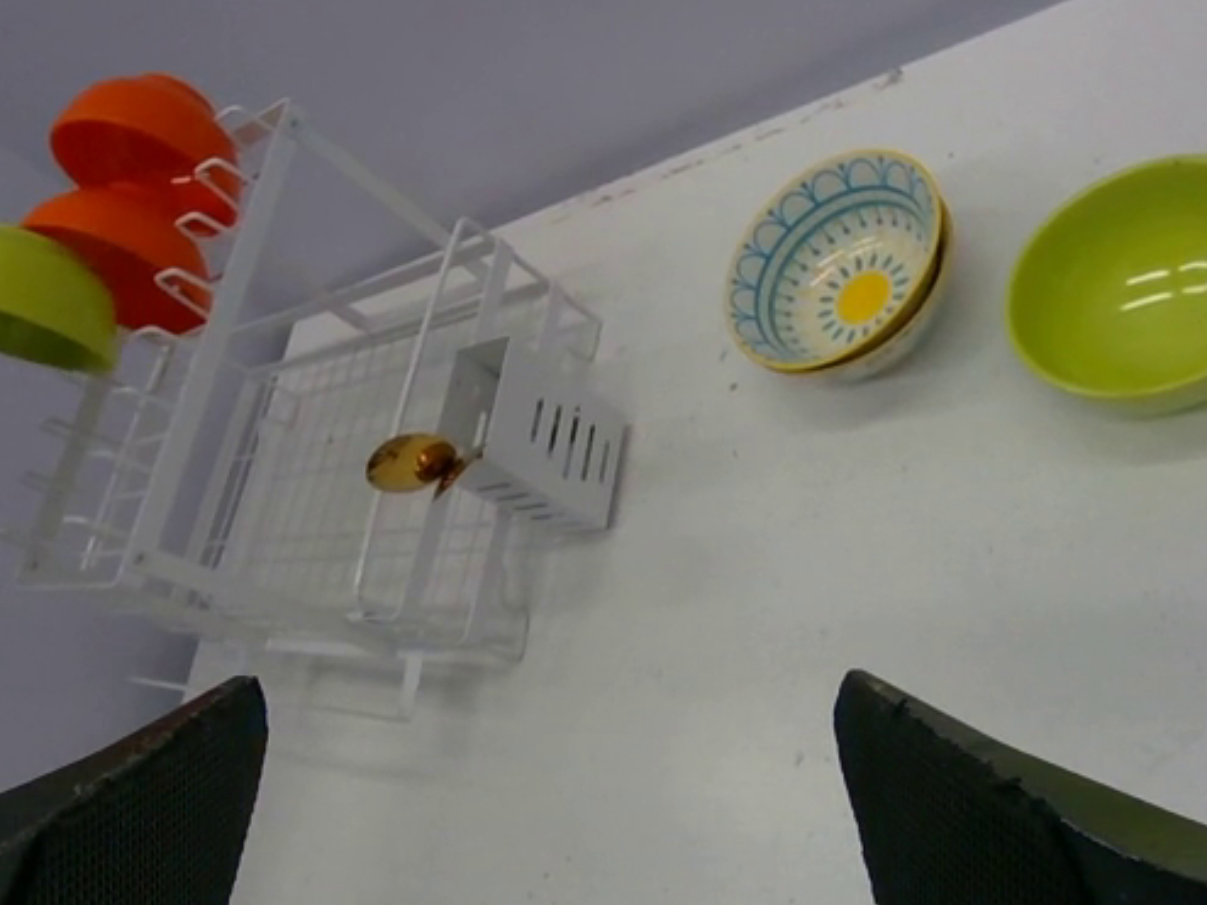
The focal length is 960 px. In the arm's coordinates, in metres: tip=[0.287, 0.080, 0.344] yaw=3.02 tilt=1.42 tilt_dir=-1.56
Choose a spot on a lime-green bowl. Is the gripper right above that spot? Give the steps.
Lime-green bowl: pixel (1157, 289)
Where the gripper would land: (1111, 902)
Offset right in the image: about 0.088 m
Offset up in the image: about 0.244 m
Image right, in the arm's axes = (cos(yaw), sin(yaw)) = (cos(3.02), sin(3.02)) = (-0.993, 0.121)
Image up, in the arm's axes = (-sin(yaw), cos(yaw)) = (-0.121, -0.993)
Move = offset right * image right + offset up * image up = 0.088 * (-0.993, 0.121) + 0.244 * (-0.121, -0.993) = (-0.117, -0.232) m
New position = tip + move = (0.287, 0.080) + (-0.117, -0.232) = (0.170, -0.152) m
Length of the move = sqrt((-0.117)^2 + (-0.232)^2) = 0.260 m
Lined up (within 0.02 m)? 0.260 >= 0.02, so no
